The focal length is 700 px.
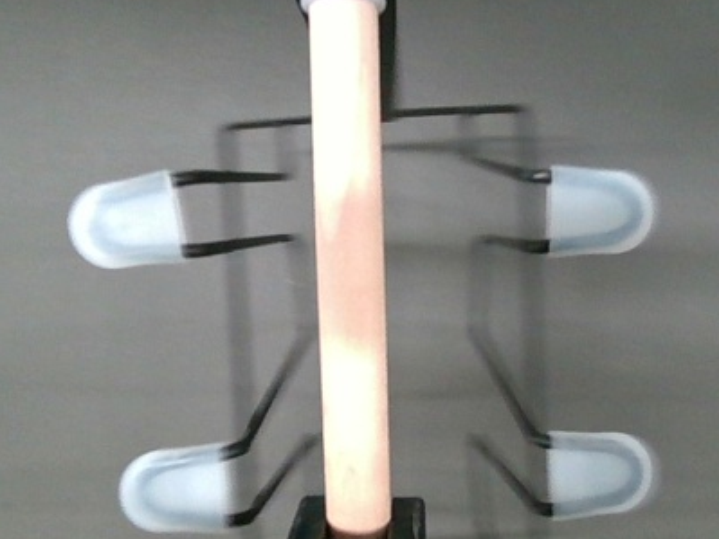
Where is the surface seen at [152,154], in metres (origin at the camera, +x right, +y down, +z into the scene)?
(-0.114, -0.063, 0.399)

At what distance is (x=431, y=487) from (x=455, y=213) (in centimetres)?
16.6

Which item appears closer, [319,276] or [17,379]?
[319,276]

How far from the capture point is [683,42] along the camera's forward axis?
1.202 feet

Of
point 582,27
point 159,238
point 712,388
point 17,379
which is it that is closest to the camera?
point 159,238

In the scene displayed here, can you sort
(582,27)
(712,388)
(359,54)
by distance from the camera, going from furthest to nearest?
(712,388), (582,27), (359,54)

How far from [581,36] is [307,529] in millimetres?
316

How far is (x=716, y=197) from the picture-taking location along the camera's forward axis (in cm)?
37.7

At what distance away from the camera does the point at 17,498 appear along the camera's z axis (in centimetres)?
44.0

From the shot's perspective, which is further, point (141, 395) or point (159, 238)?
point (141, 395)

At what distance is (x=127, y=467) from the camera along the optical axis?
0.431 m

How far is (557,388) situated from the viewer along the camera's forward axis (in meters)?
0.401

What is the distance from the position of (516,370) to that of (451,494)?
87mm

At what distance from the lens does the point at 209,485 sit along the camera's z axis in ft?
0.525

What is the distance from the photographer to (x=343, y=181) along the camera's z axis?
0.137m

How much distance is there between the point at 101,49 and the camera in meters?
0.393

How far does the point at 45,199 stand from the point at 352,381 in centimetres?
32.9

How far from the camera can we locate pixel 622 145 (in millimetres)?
377

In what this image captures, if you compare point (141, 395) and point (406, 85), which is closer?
point (406, 85)

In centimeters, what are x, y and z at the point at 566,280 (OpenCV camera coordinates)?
(11.8, 0.6, 39.1)

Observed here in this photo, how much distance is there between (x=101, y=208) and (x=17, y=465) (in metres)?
0.343

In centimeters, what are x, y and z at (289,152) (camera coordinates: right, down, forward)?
(-3.8, -6.4, 39.3)

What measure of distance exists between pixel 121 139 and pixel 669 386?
34.3 cm
